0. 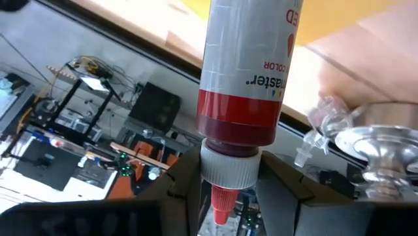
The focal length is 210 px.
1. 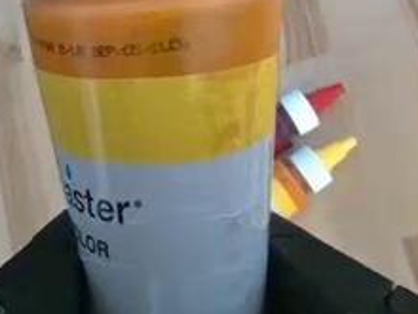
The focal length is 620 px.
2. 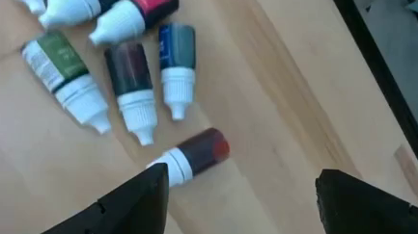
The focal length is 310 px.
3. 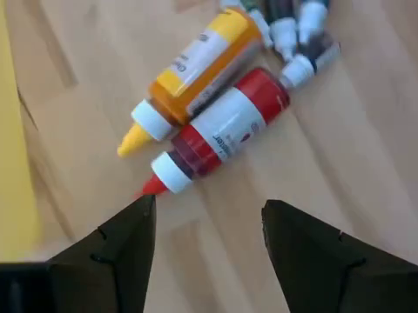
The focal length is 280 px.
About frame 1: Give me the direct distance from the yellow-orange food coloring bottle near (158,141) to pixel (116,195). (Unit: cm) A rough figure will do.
1
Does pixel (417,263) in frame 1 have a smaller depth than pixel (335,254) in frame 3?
No.
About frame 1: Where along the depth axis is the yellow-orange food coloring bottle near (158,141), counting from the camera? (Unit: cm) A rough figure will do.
7
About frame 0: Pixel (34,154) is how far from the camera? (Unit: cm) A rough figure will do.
242
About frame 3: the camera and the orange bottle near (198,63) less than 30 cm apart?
Yes.
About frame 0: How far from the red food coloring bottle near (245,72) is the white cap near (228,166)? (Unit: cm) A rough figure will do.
4
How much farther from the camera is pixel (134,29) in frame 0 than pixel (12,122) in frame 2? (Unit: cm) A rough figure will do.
17
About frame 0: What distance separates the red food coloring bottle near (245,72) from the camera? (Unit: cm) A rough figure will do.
7
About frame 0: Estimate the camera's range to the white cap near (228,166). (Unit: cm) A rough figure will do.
8
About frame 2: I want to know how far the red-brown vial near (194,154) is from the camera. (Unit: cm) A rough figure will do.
15
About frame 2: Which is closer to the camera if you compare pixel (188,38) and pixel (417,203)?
pixel (188,38)
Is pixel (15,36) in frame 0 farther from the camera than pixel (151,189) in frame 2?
Yes.
